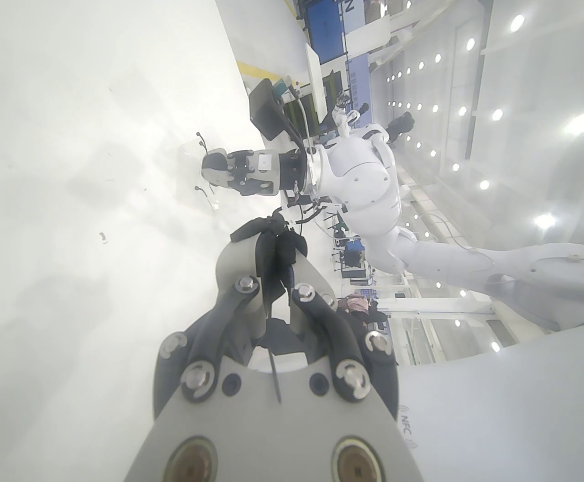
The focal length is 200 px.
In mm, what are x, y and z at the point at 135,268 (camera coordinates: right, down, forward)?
(-166, 33, 233)

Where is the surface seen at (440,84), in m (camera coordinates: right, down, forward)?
(3.638, -3.523, 4.633)

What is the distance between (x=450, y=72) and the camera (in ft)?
14.404

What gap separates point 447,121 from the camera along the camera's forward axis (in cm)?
464.9

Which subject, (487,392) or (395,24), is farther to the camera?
(395,24)

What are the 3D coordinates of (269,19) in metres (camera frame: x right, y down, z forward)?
(-0.160, -3.069, 2.839)

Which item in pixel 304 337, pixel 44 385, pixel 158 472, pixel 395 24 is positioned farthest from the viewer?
pixel 395 24

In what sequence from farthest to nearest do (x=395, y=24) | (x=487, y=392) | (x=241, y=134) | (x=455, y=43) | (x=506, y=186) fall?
1. (x=395, y=24)
2. (x=455, y=43)
3. (x=506, y=186)
4. (x=241, y=134)
5. (x=487, y=392)

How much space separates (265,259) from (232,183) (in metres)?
0.221

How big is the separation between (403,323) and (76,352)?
17.771 ft

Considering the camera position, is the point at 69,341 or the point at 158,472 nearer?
the point at 158,472

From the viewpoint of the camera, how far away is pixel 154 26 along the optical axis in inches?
12.02

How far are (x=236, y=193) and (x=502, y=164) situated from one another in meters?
5.443

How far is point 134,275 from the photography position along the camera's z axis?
230 millimetres

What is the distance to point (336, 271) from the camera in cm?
472.6

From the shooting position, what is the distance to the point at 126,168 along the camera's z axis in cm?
23.8

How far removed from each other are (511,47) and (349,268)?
15.088 ft

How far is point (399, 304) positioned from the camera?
441.2 cm

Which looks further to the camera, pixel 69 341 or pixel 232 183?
pixel 232 183

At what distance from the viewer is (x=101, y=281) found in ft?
0.661

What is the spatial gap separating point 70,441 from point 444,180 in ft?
21.602

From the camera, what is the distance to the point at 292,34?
3.772 m

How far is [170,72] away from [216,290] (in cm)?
35.8
